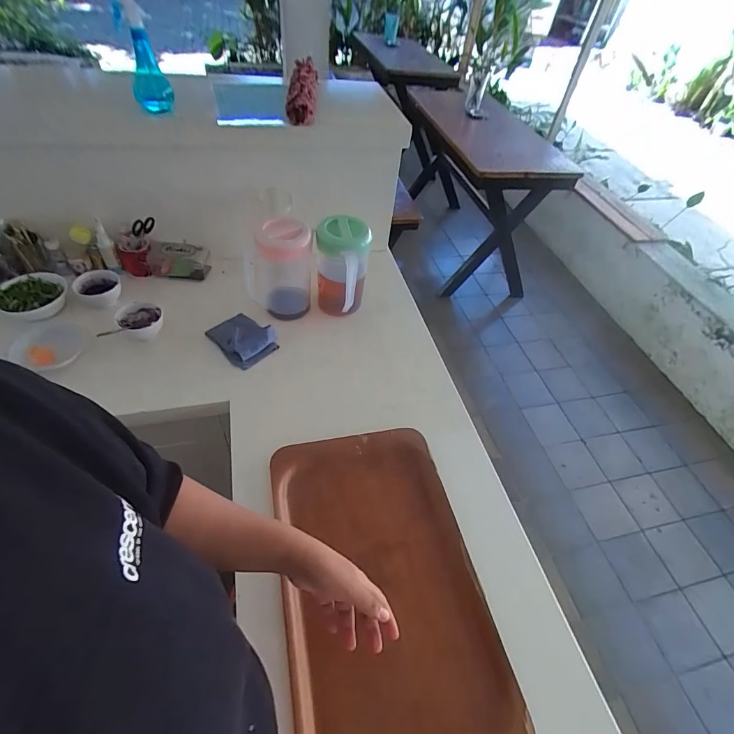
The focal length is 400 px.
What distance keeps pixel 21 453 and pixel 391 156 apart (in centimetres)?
103.7

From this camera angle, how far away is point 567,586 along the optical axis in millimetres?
1486

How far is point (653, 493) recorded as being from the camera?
178.7 centimetres

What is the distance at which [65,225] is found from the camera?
1.018 m

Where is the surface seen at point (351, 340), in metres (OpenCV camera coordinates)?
(-0.040, -0.068, 1.021)

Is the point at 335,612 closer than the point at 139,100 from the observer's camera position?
Yes

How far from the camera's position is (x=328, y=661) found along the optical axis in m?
0.587

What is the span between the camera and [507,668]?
568mm

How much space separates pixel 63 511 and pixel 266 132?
0.928 meters

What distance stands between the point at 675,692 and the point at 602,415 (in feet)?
3.769

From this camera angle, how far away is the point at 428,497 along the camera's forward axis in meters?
0.708

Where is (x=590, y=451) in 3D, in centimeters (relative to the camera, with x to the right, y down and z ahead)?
(106.2, 40.3, 190.9)

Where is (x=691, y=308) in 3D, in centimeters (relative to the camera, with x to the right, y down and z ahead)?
(178.9, -32.6, 222.0)

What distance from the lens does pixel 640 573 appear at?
1.543m

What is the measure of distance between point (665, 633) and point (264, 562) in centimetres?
167.7

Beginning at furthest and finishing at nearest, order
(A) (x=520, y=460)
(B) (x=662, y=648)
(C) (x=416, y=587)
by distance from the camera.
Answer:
(A) (x=520, y=460) > (B) (x=662, y=648) > (C) (x=416, y=587)

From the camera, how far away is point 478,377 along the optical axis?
2.145m

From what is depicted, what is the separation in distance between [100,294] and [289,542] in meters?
0.828

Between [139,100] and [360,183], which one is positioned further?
[360,183]

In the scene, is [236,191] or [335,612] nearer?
[335,612]

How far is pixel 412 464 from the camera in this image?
0.747m

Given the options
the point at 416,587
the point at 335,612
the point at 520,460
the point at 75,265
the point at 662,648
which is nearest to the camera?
the point at 335,612

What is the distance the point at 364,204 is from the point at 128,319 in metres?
0.688
